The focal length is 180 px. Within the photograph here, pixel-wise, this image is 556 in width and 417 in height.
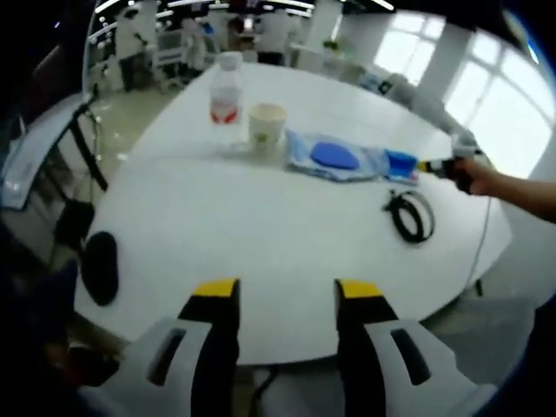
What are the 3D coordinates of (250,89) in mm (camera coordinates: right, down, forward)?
(-110, -369, 510)

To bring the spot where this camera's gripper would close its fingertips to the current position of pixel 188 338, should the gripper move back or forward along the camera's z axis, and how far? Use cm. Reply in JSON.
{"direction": "back", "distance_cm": 7.3}

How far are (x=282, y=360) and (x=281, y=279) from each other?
0.10 m

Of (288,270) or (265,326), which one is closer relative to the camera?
(265,326)

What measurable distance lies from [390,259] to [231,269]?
0.23 m

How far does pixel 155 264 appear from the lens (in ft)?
0.57

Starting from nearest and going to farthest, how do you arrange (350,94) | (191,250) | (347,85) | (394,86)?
(191,250) → (350,94) → (347,85) → (394,86)

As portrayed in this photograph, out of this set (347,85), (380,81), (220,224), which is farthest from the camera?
(380,81)

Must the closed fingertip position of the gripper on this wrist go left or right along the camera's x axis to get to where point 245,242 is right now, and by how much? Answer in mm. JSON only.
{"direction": "left", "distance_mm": 45}

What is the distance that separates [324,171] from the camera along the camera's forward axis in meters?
0.32

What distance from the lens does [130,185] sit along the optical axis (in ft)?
0.74

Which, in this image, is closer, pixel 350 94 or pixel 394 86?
pixel 350 94

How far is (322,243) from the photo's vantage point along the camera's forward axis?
0.24m

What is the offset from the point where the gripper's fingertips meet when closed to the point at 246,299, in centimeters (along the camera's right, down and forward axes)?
(-3.9, 5.3, 5.6)

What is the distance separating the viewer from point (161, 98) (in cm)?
186.8

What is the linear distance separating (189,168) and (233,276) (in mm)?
188

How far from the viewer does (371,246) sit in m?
0.26

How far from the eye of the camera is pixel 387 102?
0.92 m

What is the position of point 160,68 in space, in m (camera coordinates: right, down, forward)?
(-1.914, -2.093, 1.764)

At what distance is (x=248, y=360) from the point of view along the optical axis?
0.14 meters

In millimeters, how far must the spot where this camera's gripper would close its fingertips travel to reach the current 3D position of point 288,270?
91

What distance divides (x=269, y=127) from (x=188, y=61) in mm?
2975

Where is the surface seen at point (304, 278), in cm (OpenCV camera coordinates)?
(2.4, 8.9, 20.8)

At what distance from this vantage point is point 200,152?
0.30 meters

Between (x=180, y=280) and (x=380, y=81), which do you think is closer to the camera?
(x=180, y=280)

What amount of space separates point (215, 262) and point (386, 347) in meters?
0.19

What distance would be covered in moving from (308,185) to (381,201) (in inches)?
5.89
